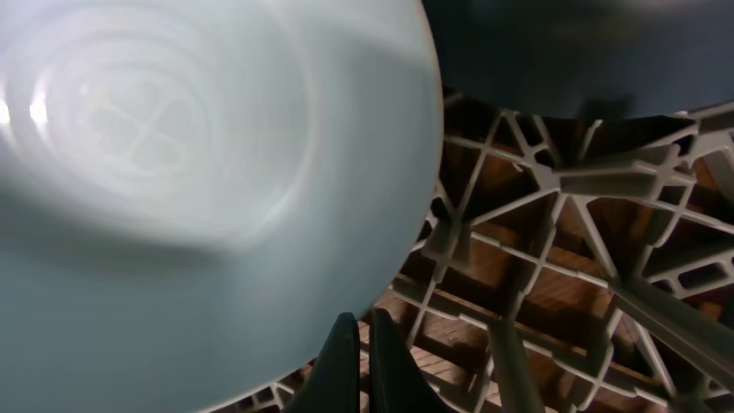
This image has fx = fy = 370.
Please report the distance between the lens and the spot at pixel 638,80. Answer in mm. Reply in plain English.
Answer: It's about 107 millimeters away.
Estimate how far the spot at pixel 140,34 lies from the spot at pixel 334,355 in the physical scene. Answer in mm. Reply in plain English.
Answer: Approximately 138 millimeters.
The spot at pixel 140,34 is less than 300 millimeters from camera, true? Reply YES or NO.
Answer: YES
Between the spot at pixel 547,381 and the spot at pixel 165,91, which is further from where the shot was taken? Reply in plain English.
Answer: The spot at pixel 547,381 is further away.
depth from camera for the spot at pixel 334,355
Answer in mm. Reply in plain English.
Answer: Depth: 72 millimeters.
